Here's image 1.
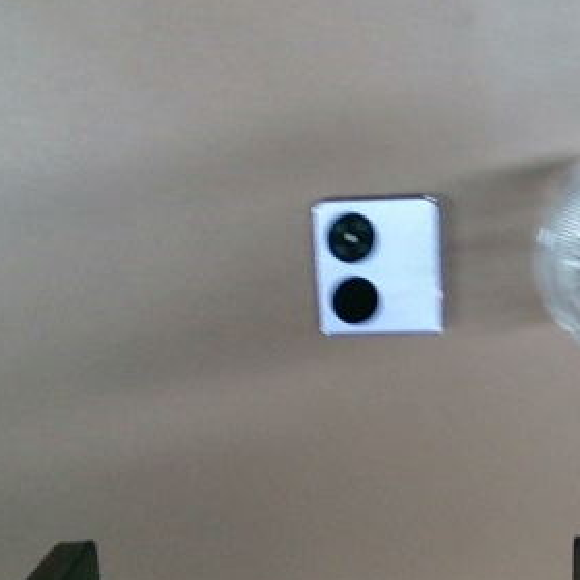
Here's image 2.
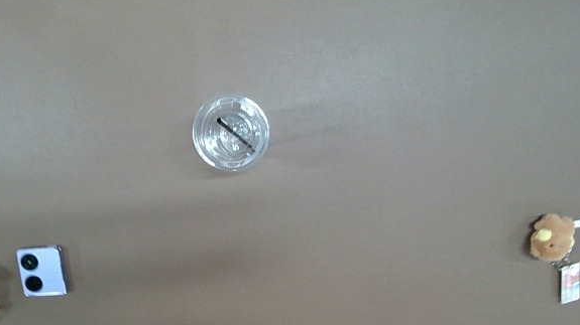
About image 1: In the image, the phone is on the right.
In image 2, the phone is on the left.
